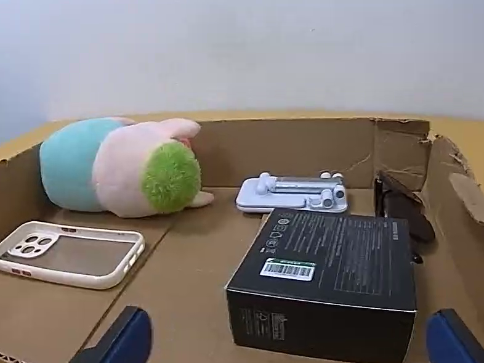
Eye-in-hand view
If this photo were rotated 180 degrees, which side would the light blue plush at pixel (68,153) be on, right or left? Answer: Right.
Scanning sideways across the image, starting from which edge, right or left, would the cardboard box at pixel (321,284) turn up sooner? Answer: Right.
Would tapping the light blue plush from the left move it closer to the middle of the image? Answer: Yes.
